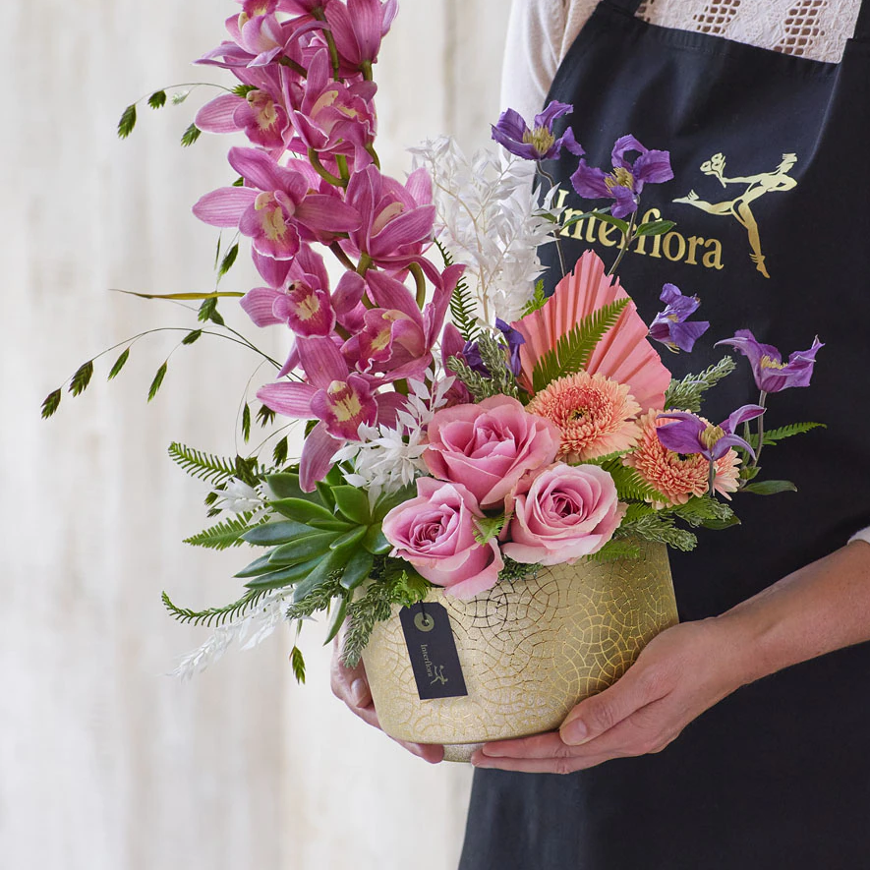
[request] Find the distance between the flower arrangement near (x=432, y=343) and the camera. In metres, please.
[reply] Along the camera's viewing axis, the flower arrangement near (x=432, y=343) is 0.943 m out.
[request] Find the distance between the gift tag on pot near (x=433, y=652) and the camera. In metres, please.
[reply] Along the camera's viewing axis, the gift tag on pot near (x=433, y=652) is 0.980 m out.
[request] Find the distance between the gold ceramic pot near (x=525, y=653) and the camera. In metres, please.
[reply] Along the camera's viewing axis, the gold ceramic pot near (x=525, y=653) is 0.972 m out.
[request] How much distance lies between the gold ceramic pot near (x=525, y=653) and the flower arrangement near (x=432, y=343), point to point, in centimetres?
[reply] The actual distance between the gold ceramic pot near (x=525, y=653) and the flower arrangement near (x=432, y=343) is close to 18.9 cm.
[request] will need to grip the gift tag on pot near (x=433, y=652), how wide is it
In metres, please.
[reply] The real-world width of the gift tag on pot near (x=433, y=652) is close to 0.028 m.
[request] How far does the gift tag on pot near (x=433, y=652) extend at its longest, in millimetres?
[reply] The maximum extent of the gift tag on pot near (x=433, y=652) is roughly 58 mm.
